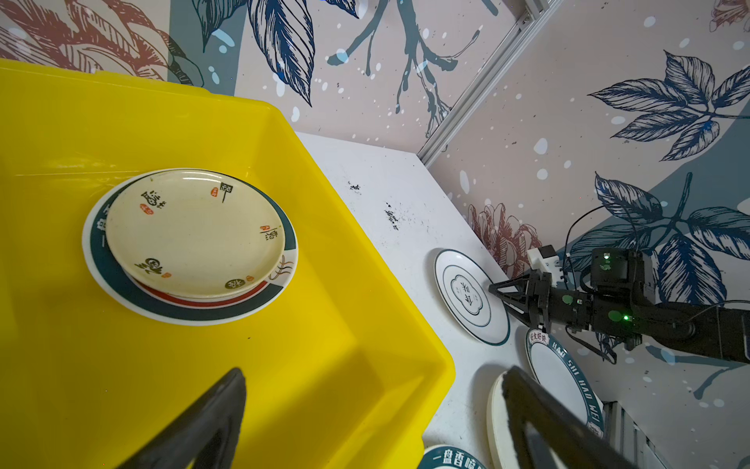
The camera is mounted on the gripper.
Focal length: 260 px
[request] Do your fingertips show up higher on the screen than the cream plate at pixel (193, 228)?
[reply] No.
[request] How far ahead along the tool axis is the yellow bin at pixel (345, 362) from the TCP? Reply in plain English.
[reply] The axial distance from the jaws to the yellow bin at pixel (345, 362) is 13.5 cm.
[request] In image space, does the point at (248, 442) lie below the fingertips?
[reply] Yes.
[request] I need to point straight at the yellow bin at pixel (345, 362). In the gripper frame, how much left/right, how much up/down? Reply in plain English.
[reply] To line the gripper up with the yellow bin at pixel (345, 362) in its own frame, it should move 2.8 cm left and 16.3 cm down.
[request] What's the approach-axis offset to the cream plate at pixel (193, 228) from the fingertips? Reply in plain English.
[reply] Measured along the approach axis, the fingertips are short of the cream plate at pixel (193, 228) by 18.6 cm.
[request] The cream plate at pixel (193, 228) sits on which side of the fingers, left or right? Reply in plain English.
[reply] To grasp the cream plate at pixel (193, 228), the jaws have to slide left.
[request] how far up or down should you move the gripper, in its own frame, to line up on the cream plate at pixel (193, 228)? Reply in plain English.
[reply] The gripper's vertical error to the cream plate at pixel (193, 228), expressed in its own frame, is 3.5 cm down.
